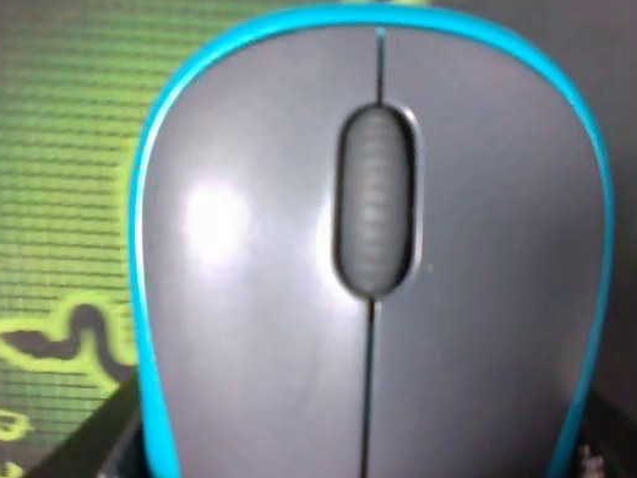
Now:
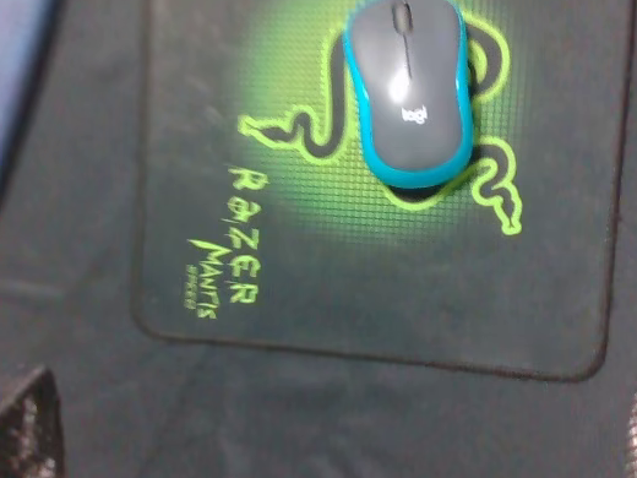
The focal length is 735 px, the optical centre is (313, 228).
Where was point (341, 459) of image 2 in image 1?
out of view
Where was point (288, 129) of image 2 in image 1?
[60, 335]
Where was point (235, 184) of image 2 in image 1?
out of view
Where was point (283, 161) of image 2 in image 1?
[58, 392]
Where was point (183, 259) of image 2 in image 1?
out of view
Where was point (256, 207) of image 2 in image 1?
[15, 470]
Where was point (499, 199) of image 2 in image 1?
hidden
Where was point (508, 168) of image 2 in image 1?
hidden
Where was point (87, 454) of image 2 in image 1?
out of view
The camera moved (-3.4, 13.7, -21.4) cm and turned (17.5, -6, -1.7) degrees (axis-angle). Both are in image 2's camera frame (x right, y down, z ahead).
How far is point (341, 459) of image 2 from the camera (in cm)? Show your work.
Match in image 1: out of view, so can't triangulate
Estimated depth ≈ 40.0 cm
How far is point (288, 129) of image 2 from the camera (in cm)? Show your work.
Match in image 1: (60, 335)
Lens distortion: small
With the camera's turn undone = (60, 335) rotated by (-17.5, 6, 1.7) degrees = (118, 568)
Disparity in y = 568 - 129 = 439 px
Pixels from centre = 568 - 228 = 340 px
Depth = (focal length * move down - pixels from centre * move ahead) / disparity = (735 * 13.7 - 340 * (-21.4)) / 439 = (10069.5 - (-7276)) / 439 = 17345.5 / 439 = 39.5 cm
